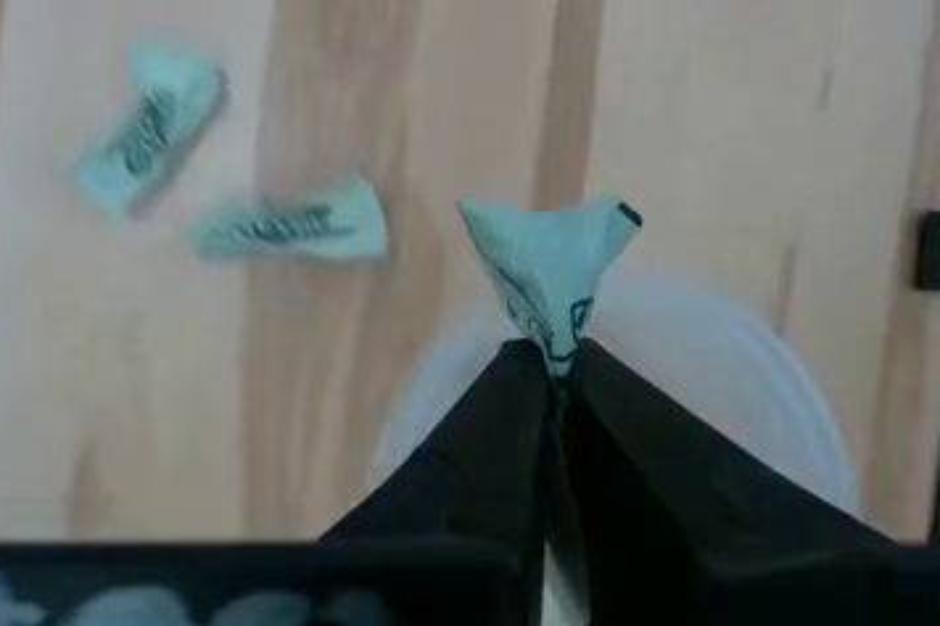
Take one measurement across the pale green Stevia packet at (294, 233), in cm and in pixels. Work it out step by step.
Actual size ≈ 5.8 cm
Edges: (206, 255), (381, 213)
Apparent size = √((381 - 206)² + (255 - 213)²) = 180 px
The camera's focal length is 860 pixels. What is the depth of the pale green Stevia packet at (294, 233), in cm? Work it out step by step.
Distance = focal length · actual size / apparent size = 860 · 5.8 / 180 = 27.7 cm
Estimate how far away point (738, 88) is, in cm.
27.7
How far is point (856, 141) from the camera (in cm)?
27.8
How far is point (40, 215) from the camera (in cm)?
27.4
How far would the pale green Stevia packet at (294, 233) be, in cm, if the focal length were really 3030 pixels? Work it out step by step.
Distance = focal length · actual size / apparent size = 3030 · 5.8 / 180 = 97.6 cm
